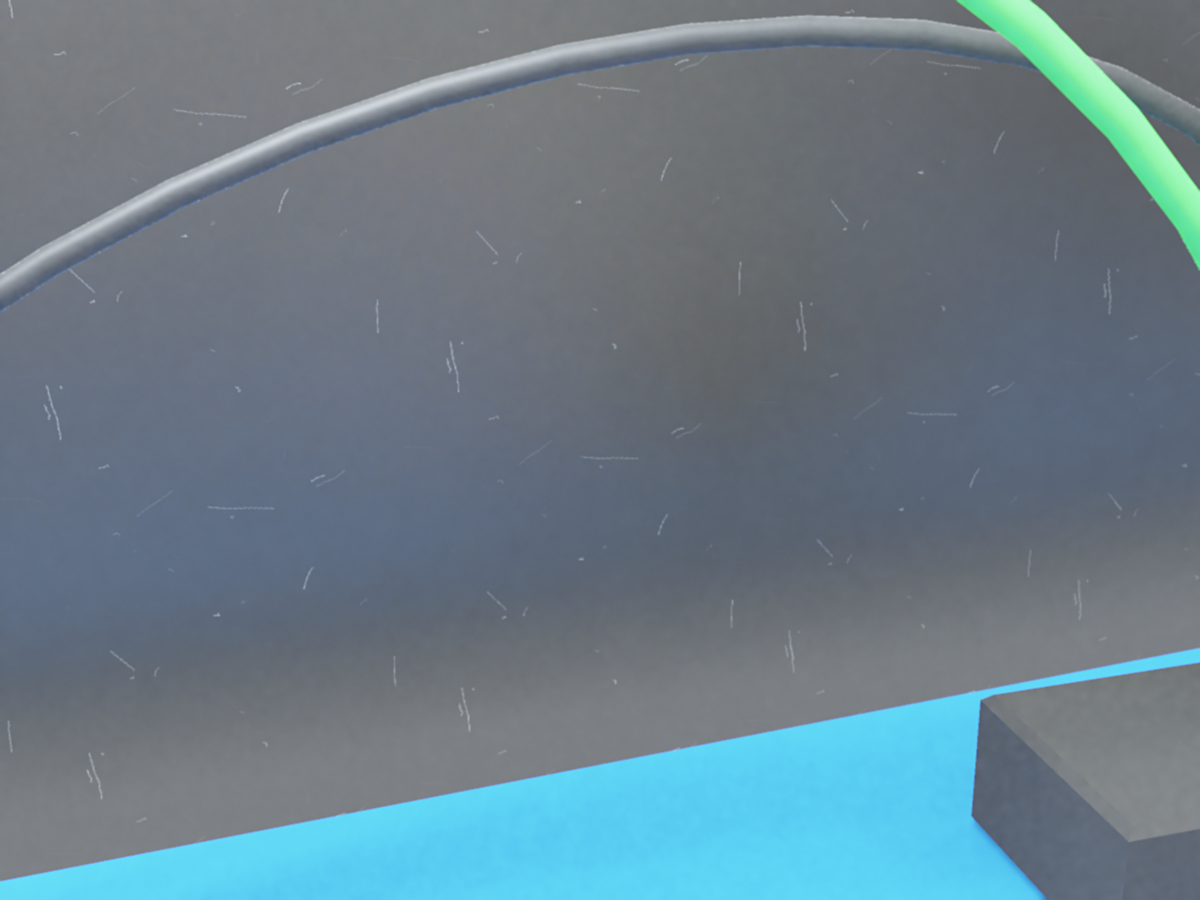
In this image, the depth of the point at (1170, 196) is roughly thirty centimetres.
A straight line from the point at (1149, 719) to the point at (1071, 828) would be three centimetres long.
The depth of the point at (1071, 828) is thirty-six centimetres.
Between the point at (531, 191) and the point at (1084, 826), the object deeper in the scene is the point at (531, 191).
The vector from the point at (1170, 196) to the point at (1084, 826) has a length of thirteen centimetres.
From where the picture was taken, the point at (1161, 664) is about forty-seven centimetres away.
